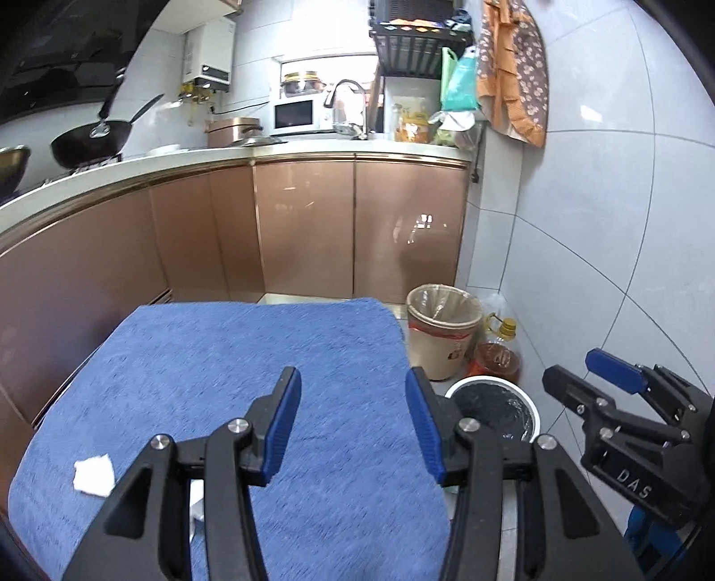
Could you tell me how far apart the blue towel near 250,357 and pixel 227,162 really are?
0.82 meters
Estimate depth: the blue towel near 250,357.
0.39 meters
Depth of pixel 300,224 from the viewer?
1.15 meters
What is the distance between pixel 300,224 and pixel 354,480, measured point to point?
1.07 meters
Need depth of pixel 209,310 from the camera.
0.49 meters
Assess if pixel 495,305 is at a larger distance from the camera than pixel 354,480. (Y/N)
Y
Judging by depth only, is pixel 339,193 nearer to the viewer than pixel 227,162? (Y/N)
N
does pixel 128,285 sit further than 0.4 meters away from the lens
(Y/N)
Y
